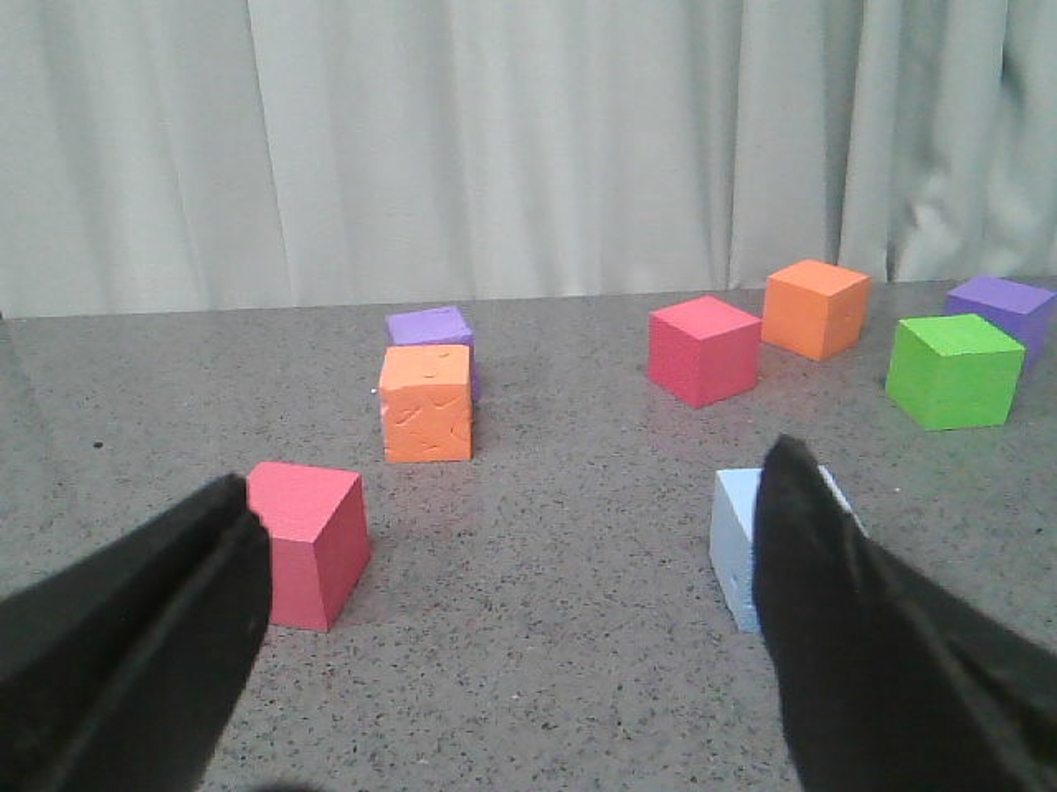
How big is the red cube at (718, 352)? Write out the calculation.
Real span ≈ 8.2 cm
Edge pixels: (650, 350), (757, 354)
Span in the image = √((757 − 650)² + (354 − 350)²) = 107 px
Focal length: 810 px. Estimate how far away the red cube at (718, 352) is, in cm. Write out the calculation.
Distance = focal length × real span / span in the image = 810 × 8.2 / 107 = 62.1 cm
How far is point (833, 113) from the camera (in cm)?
76.1
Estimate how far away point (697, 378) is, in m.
0.610
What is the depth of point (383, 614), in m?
0.443
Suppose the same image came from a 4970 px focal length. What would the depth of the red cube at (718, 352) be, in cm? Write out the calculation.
Distance = focal length × real span / span in the image = 4970 × 8.2 / 107 = 380.9 cm
